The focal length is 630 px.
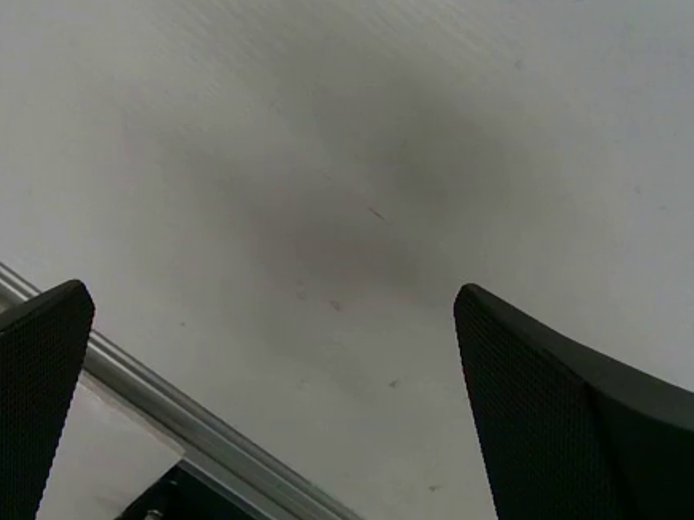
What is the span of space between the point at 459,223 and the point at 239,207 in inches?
3.68

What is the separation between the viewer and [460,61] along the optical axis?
0.735 feet

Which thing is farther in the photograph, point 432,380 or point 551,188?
point 432,380

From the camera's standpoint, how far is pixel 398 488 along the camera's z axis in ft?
1.139

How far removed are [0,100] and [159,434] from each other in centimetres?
20.0

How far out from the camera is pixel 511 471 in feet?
0.384

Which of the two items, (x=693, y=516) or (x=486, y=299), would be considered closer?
(x=693, y=516)

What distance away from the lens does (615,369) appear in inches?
3.84

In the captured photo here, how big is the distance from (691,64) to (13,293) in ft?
1.067

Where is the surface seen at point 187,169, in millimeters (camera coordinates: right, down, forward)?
(-69, -39, 265)

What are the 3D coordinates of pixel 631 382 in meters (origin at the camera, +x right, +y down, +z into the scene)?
(0.040, 0.017, 0.092)

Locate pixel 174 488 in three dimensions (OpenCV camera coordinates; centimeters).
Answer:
(-10.6, 14.0, 38.2)

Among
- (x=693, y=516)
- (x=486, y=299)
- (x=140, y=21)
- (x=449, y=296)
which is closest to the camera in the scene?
(x=693, y=516)

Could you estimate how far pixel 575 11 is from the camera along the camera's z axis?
210mm

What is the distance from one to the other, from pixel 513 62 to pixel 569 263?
3.40 inches

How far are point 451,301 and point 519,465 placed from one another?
0.549 feet

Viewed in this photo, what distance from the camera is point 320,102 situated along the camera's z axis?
0.239 meters

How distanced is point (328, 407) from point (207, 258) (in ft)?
0.332

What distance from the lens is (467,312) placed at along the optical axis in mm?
146

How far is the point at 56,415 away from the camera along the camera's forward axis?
126 millimetres

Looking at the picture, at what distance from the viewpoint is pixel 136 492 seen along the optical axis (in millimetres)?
381

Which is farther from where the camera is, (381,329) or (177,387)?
(177,387)

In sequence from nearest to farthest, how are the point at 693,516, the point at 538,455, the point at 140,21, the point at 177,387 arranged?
the point at 693,516 < the point at 538,455 < the point at 140,21 < the point at 177,387
